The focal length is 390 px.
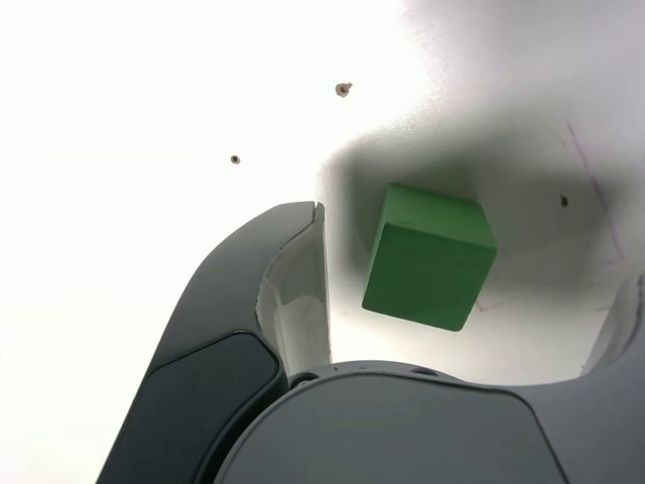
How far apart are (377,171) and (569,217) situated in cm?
8.3

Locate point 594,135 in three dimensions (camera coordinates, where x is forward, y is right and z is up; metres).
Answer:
(0.147, 0.103, 0.040)

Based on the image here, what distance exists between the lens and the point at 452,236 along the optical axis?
13.4 cm

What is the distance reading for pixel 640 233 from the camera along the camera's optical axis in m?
0.16

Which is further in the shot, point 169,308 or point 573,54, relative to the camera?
point 169,308

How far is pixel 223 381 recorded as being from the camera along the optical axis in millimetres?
66

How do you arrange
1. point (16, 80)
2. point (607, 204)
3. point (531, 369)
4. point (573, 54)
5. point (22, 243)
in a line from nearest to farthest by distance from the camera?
point (573, 54) → point (607, 204) → point (16, 80) → point (531, 369) → point (22, 243)

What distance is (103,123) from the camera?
0.599 ft

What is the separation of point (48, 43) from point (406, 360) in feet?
0.76

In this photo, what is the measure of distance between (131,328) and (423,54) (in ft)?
0.75

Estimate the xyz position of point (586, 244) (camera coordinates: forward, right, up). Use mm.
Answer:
(168, 115, -1)

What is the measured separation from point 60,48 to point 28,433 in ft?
1.13

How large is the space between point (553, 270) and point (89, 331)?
0.28m

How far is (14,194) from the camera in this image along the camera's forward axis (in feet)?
0.70

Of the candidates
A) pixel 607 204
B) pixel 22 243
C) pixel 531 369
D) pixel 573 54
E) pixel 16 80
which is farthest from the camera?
pixel 22 243

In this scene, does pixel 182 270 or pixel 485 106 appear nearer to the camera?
pixel 485 106

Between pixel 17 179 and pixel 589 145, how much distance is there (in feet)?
0.89

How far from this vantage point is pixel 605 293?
177mm

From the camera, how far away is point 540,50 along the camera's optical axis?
137 millimetres

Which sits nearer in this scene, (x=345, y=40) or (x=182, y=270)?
(x=345, y=40)

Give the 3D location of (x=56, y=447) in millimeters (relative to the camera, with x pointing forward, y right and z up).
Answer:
(351, -236, -184)

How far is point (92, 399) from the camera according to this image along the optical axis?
30.1 cm

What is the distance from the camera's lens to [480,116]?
0.495 ft
